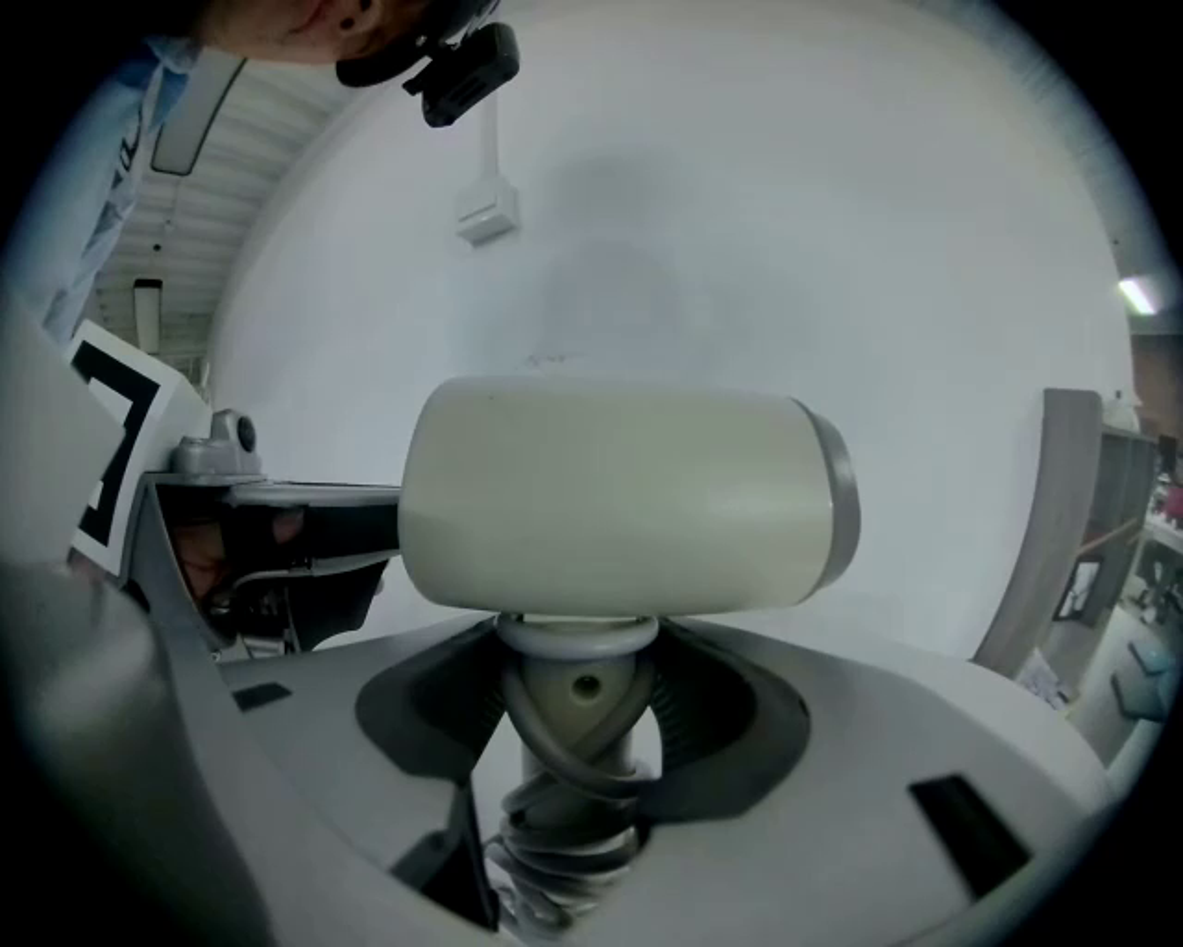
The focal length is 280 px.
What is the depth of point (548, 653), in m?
0.07
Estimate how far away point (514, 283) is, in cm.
34.5
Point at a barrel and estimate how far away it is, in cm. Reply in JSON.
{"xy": [618, 492], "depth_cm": 6.0}
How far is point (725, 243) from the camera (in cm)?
26.0
